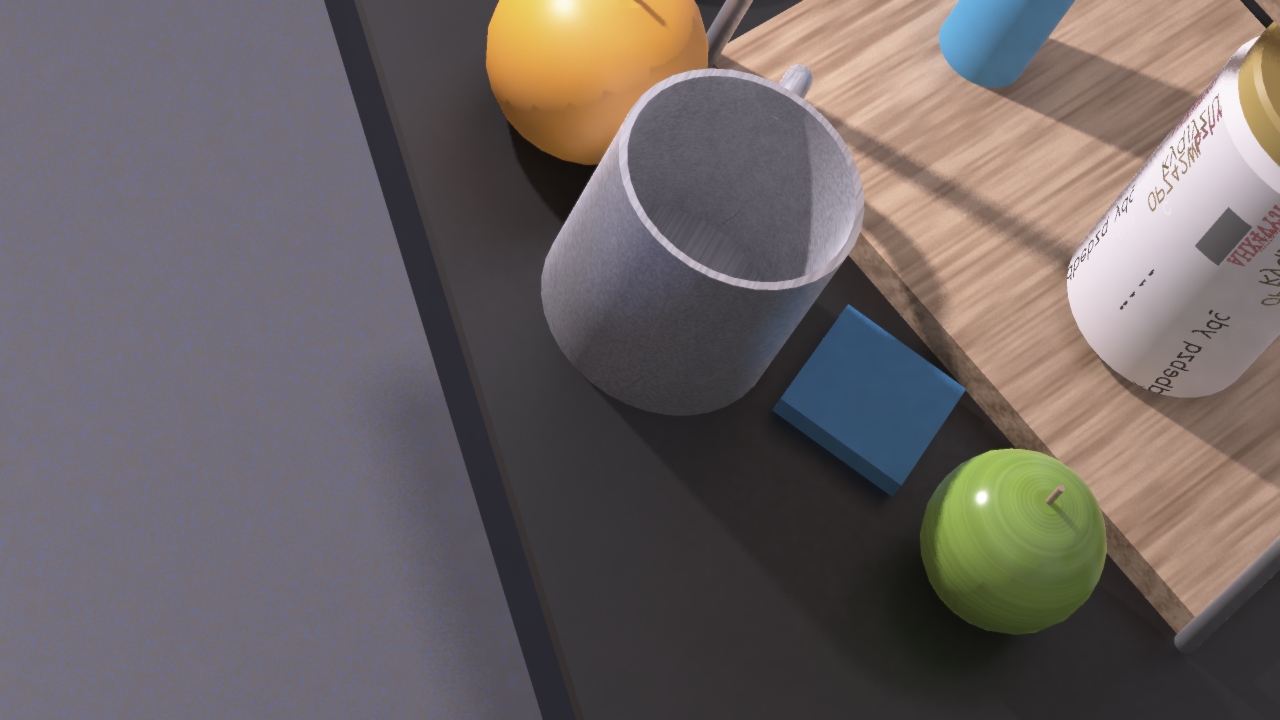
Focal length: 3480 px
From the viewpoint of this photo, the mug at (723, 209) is 4.1 feet away.
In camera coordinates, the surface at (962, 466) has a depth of 3.9 feet.
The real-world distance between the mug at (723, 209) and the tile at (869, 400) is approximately 0.3 feet.
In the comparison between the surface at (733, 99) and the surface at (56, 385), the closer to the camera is the surface at (733, 99).
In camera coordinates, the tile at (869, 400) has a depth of 4.1 feet.
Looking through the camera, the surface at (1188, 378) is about 4.1 feet away.
